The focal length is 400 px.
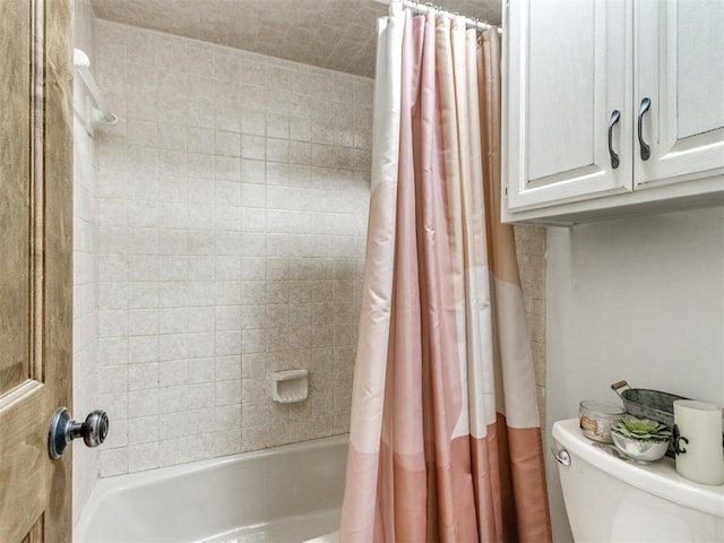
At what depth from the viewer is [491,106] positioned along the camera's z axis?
3.96ft

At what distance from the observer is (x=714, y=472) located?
78 cm

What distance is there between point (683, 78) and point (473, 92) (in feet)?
1.80

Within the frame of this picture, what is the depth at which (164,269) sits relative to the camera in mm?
1598

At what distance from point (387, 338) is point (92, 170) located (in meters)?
1.23

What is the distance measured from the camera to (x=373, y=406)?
1026 mm

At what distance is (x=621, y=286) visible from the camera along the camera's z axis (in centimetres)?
116

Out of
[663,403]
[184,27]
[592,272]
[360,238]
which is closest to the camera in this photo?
[663,403]

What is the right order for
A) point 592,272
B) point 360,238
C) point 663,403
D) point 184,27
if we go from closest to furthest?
point 663,403
point 592,272
point 184,27
point 360,238

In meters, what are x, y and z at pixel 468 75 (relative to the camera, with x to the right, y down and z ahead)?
(0.31, -0.58, 1.18)

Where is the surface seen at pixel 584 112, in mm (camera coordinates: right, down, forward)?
(499, -357, 904)

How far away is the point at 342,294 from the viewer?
191cm

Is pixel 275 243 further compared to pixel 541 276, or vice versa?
pixel 275 243

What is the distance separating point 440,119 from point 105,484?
1707 mm

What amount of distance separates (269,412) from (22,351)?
4.38ft

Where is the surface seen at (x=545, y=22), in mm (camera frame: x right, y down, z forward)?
(457, -620, 1001)

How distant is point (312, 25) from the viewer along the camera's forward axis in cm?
154

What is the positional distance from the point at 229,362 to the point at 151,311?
0.37 meters

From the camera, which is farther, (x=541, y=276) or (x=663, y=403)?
(x=541, y=276)

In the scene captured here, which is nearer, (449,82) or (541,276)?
(449,82)

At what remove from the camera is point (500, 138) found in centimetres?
119

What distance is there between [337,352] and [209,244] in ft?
2.45

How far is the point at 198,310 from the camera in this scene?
5.40ft
